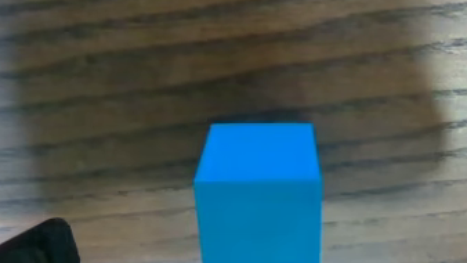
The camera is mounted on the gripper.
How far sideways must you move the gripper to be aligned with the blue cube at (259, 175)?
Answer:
I'd say 0.8 centimetres to the left.
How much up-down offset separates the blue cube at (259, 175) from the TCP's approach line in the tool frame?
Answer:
Offset is 1.9 centimetres up.
